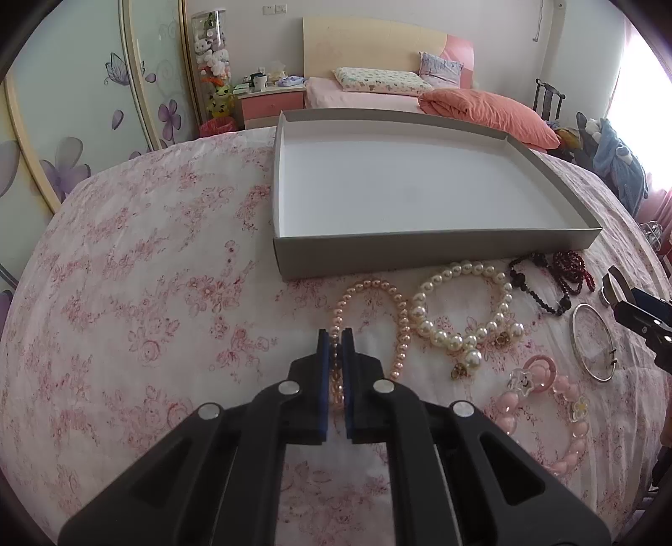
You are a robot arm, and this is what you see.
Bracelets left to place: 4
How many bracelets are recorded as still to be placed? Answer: There are 4 bracelets recorded as still to be placed.
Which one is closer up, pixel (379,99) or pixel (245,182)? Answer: pixel (245,182)
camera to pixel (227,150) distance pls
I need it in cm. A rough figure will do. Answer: 25
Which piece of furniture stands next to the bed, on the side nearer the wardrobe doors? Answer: A small pink bedside cabinet stands next to the bed on that side.
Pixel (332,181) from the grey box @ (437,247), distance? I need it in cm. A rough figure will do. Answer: 11
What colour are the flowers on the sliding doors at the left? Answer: Purple
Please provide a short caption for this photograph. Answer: Gripper above jewellery in a bedroom
